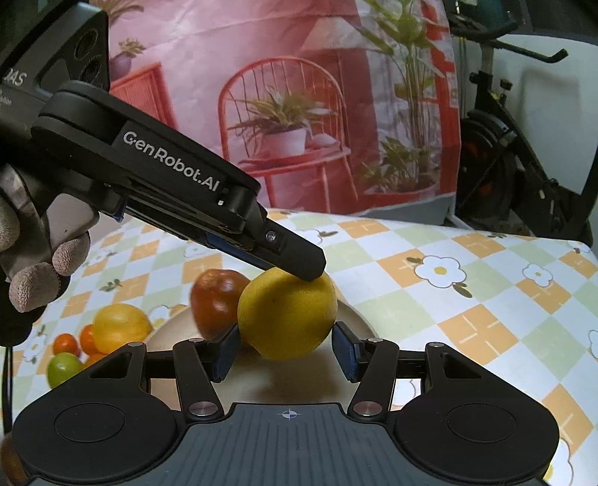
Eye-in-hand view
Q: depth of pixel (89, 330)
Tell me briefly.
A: 22.9 centimeters from the camera.
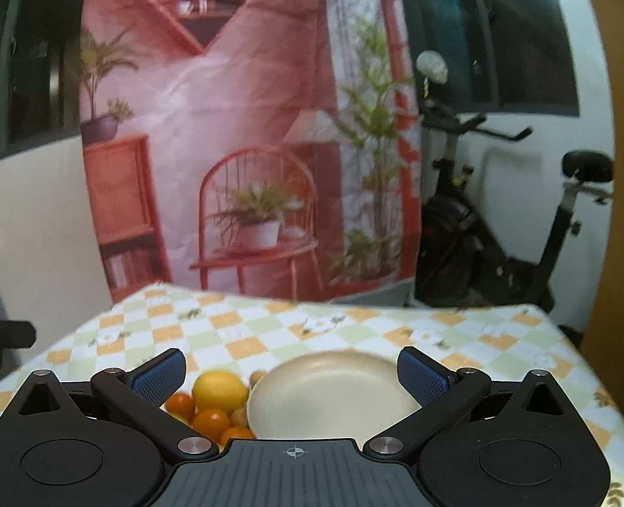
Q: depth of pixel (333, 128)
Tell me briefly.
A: 109.3 centimeters from the camera.
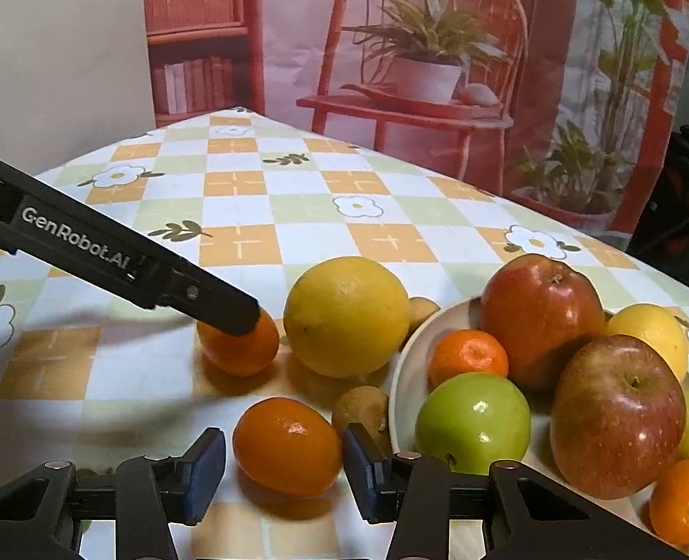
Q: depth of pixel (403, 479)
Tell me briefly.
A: 9.5 centimeters from the camera.
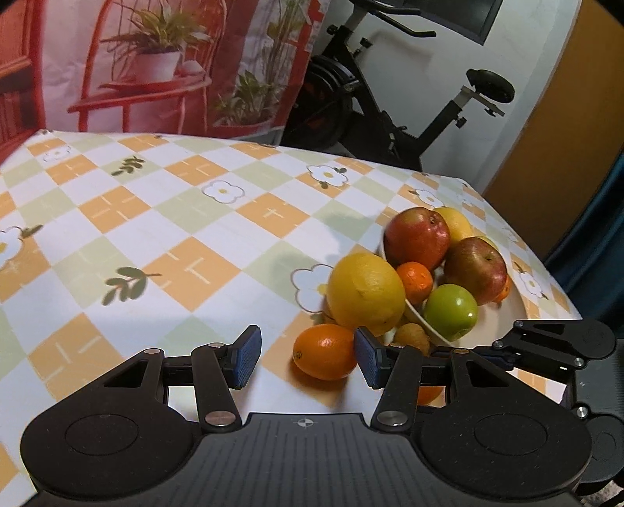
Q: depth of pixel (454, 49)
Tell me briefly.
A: 95.3 centimeters from the camera.
